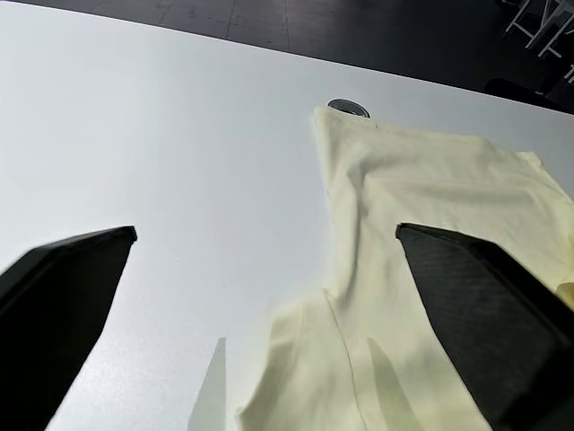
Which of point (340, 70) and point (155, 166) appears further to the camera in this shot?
point (340, 70)

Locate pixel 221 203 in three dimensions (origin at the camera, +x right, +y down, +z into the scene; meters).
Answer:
(-0.058, -0.022, 0.240)

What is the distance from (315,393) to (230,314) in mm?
72

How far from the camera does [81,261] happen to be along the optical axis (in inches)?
2.74

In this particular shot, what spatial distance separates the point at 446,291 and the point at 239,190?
20.7cm

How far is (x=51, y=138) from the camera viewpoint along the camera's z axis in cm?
24.9

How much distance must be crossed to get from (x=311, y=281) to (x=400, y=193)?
0.505 ft

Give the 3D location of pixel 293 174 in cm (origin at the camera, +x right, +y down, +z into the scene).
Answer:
(0.7, -5.5, 28.1)

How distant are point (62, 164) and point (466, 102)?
587 mm

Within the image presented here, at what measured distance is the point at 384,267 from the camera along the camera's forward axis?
0.229m

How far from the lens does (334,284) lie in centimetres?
21.2

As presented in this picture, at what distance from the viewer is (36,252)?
0.062 meters

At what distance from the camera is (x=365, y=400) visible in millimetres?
166

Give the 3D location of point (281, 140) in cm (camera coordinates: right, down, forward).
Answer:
(-0.7, -10.1, 31.2)

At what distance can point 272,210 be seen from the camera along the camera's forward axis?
24.6 cm

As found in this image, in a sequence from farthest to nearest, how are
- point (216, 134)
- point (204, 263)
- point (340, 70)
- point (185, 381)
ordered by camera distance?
point (340, 70) → point (216, 134) → point (204, 263) → point (185, 381)

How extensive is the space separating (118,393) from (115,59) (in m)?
0.381

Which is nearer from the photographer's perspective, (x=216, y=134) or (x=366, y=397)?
(x=366, y=397)

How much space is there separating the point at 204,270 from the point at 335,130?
244 mm

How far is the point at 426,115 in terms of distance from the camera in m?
0.419

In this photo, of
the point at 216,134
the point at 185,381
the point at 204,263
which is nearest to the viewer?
the point at 185,381

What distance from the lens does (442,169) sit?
1.107 feet

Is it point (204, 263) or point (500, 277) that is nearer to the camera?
point (500, 277)
